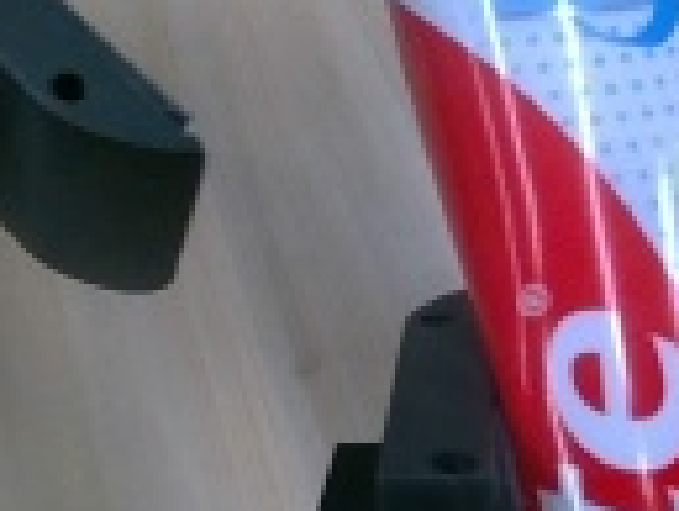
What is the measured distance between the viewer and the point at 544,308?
8.1cm

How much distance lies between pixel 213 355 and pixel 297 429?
0.083 feet

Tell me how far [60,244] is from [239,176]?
0.149 metres

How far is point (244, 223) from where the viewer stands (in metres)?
0.249

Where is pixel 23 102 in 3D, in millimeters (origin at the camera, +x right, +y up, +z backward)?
(-25, 12, -99)

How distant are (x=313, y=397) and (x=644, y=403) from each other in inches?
5.67

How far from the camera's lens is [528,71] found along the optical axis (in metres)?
0.080

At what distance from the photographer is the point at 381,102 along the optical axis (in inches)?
10.28

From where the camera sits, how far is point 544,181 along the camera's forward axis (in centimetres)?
8.0

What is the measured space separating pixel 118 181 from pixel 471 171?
0.110ft

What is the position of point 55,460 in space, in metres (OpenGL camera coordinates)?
(-0.053, -0.039, -0.225)

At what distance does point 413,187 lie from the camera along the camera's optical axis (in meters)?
0.245

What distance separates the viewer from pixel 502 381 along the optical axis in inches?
3.29

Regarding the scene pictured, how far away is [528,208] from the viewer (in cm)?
8.1

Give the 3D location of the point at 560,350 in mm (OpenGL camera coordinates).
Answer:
(16, -7, -80)

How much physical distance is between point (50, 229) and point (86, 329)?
5.40 inches

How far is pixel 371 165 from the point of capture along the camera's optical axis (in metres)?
0.251
